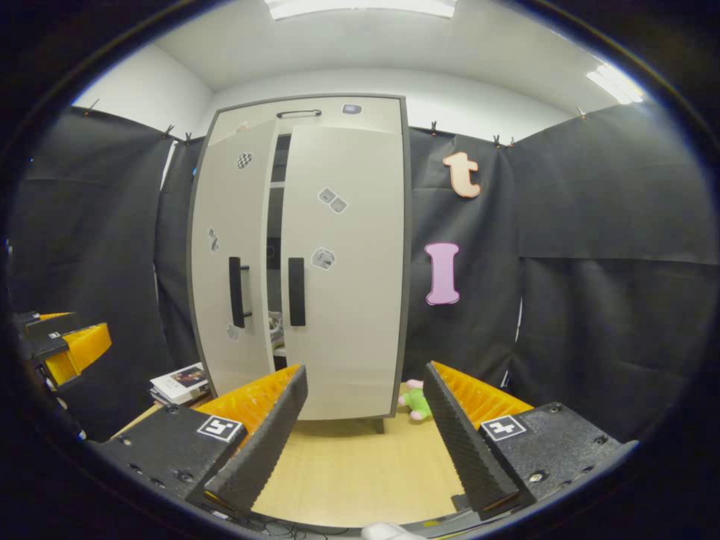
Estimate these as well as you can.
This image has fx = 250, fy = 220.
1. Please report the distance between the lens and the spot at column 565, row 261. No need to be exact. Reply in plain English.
Maybe 731 mm.
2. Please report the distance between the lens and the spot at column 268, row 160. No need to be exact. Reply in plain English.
Maybe 366 mm.
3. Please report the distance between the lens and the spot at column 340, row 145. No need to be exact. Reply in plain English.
Maybe 441 mm.
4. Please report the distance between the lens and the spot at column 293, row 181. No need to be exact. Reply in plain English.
Maybe 420 mm.
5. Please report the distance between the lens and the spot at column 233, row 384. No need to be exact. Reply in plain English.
Maybe 442 mm.
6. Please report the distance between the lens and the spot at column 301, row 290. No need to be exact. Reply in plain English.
Maybe 437 mm.
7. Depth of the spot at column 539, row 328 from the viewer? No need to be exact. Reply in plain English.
That's 873 mm.
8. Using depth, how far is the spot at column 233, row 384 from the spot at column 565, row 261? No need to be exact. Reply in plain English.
About 1247 mm apart.
